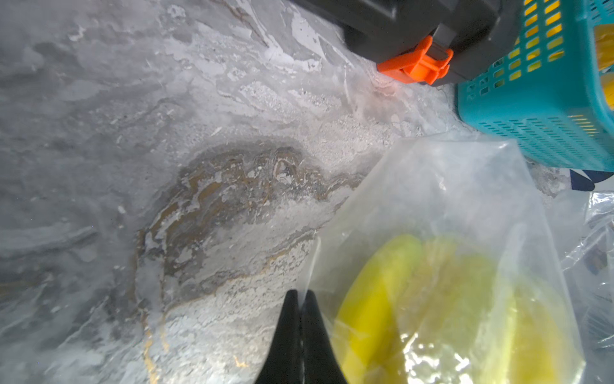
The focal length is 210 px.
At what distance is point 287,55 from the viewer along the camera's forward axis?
0.155m

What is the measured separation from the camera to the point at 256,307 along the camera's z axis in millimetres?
132

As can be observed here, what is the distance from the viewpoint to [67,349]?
0.094 metres

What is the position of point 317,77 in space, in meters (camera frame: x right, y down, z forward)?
(0.011, -0.075, 0.166)

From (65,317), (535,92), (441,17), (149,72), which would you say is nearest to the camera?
(65,317)

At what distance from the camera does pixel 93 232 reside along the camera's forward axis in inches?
3.94

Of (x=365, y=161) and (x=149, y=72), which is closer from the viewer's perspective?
(x=149, y=72)

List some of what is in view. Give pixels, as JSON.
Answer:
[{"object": "zip-top bag", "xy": [448, 200]}]

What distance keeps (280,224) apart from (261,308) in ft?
0.161

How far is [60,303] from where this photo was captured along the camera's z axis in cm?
9.4

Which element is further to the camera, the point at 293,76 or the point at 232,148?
the point at 293,76

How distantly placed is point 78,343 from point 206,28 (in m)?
0.163

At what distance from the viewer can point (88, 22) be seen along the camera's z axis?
0.104 m

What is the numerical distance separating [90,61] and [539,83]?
12.55 inches

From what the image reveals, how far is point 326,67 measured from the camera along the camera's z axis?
0.559 feet

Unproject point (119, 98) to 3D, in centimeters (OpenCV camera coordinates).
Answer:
(-9.2, -3.9, 10.8)

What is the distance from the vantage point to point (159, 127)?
0.115 m

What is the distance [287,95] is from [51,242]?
5.55 inches
